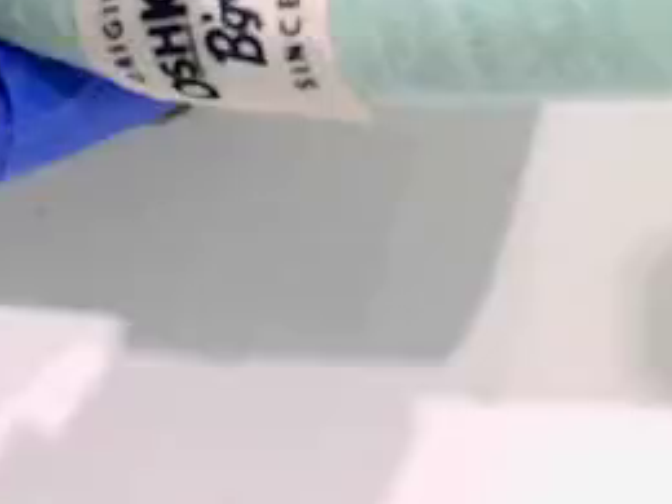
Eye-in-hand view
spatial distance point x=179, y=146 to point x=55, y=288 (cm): 2.9
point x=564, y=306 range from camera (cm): 14.1
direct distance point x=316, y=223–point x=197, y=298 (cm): 2.0
